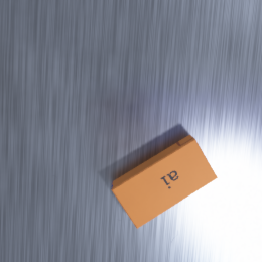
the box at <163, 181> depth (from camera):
28.6 cm
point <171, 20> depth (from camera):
29.3 cm
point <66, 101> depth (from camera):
30.0 cm
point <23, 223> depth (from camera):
31.2 cm
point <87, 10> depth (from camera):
29.2 cm
